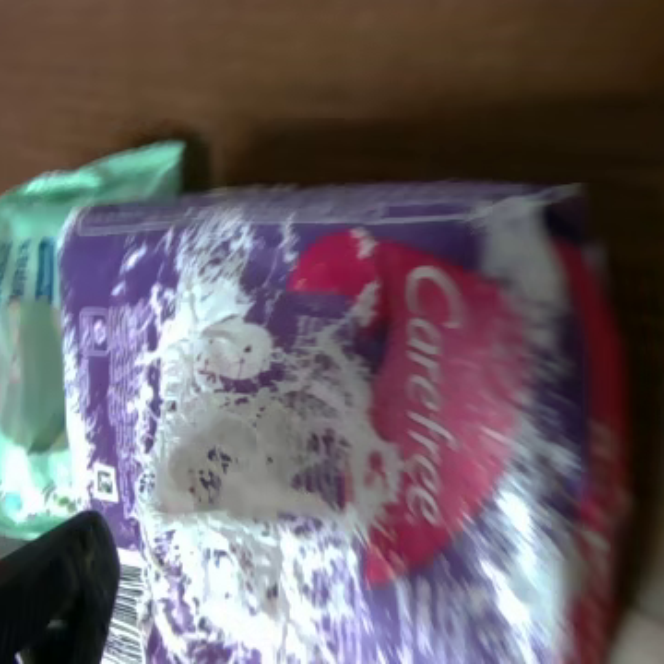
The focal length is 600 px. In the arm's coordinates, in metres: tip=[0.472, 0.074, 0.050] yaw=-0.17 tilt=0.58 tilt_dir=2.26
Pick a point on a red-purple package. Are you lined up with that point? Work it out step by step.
Red-purple package: pixel (343, 390)
Spot straight below the gripper: (398, 548)
Error right in the image ~ -0.010 m
Error up in the image ~ 0.025 m
Image right, in the arm's axes = (cos(yaw), sin(yaw)) = (cos(-0.17), sin(-0.17)) = (0.986, -0.169)
Image up, in the arm's axes = (-sin(yaw), cos(yaw)) = (0.169, 0.986)
Move = error right * image right + error up * image up = -0.010 * (0.986, -0.169) + 0.025 * (0.169, 0.986) = (-0.006, 0.026) m
New position = tip + move = (0.472, 0.074) + (-0.006, 0.026) = (0.466, 0.100) m
Distance to move = sqrt((-0.006)**2 + 0.026**2) = 0.027 m
Lined up (within 0.02 m)? 0.027 >= 0.02, so no
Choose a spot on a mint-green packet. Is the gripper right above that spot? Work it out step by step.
Mint-green packet: pixel (4, 495)
Spot straight below the gripper: (398, 548)
Error right in the image ~ -0.138 m
Error up in the image ~ -0.020 m, ignoring height (the point only appears above the landing spot because of the viewpoint)
Image right, in the arm's axes = (cos(yaw), sin(yaw)) = (cos(-0.17), sin(-0.17)) = (0.986, -0.169)
Image up, in the arm's axes = (-sin(yaw), cos(yaw)) = (0.169, 0.986)
Move = error right * image right + error up * image up = -0.138 * (0.986, -0.169) + (-0.020) * (0.169, 0.986) = (-0.139, 0.004) m
New position = tip + move = (0.472, 0.074) + (-0.139, 0.004) = (0.333, 0.078) m
Distance to move = sqrt((-0.139)**2 + 0.004**2) = 0.139 m
Lined up (within 0.02 m)? 0.139 >= 0.02, so no
